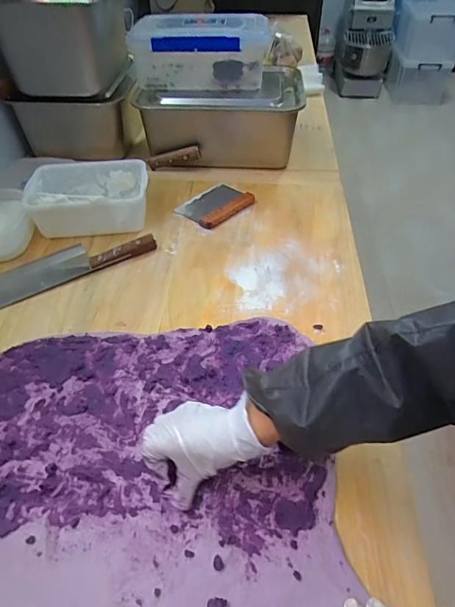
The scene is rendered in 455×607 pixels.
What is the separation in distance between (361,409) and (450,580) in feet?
3.824

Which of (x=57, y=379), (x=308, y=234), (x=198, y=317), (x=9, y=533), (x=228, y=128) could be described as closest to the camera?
(x=9, y=533)

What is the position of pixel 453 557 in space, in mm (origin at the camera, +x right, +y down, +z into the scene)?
(645, 722, 1211)

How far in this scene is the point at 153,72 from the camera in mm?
1073

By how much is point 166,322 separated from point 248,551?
1.111ft

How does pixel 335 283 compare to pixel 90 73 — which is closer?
pixel 335 283

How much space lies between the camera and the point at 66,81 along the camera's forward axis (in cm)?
90.1

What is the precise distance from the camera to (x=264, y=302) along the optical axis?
0.696 m

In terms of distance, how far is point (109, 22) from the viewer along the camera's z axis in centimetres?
90.3

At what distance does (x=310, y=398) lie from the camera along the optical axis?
0.388m

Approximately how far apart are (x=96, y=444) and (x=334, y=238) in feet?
1.835

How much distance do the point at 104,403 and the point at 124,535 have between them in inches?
6.50

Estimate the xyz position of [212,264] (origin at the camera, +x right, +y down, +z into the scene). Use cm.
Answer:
(-2.9, -7.3, 77.4)

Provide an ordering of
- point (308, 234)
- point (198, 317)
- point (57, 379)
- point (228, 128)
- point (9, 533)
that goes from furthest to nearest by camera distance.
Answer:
1. point (228, 128)
2. point (308, 234)
3. point (198, 317)
4. point (57, 379)
5. point (9, 533)

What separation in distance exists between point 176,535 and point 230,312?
0.327 m

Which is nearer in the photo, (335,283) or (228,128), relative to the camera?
(335,283)

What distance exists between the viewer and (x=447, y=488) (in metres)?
1.298

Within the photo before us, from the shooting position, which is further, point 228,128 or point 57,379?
point 228,128

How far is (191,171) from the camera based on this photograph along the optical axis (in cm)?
97.4

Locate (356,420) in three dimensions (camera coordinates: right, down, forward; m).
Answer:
(0.115, 0.104, 0.373)

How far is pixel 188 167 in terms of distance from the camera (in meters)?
0.982

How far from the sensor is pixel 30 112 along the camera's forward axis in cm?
95.7

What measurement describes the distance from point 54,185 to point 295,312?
0.568m
